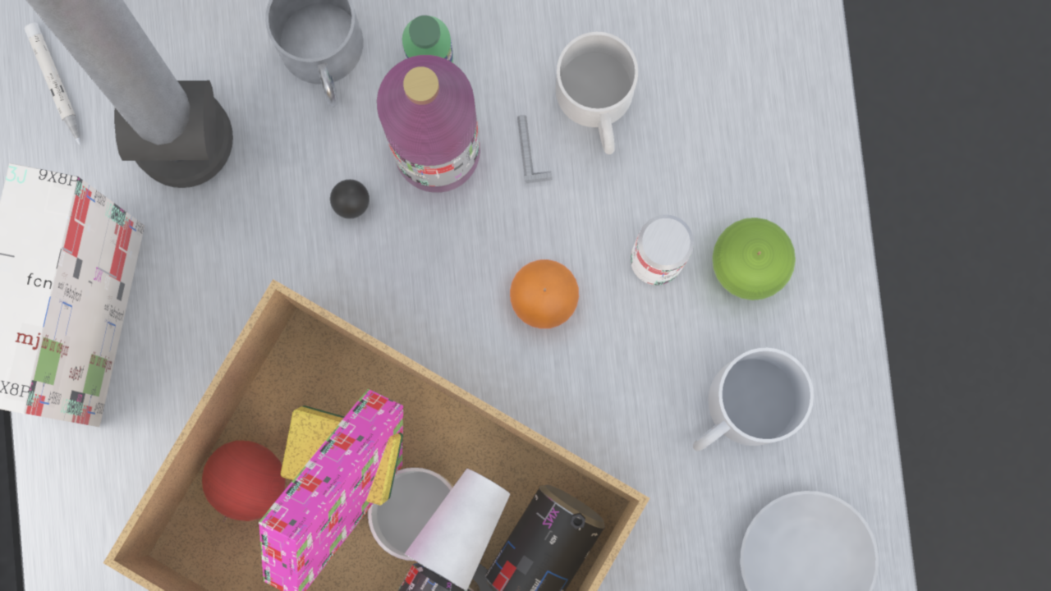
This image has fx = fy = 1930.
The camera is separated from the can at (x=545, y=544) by 6.0 feet.
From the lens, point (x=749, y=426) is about 6.3 feet away.
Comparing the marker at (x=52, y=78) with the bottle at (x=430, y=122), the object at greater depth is the marker.
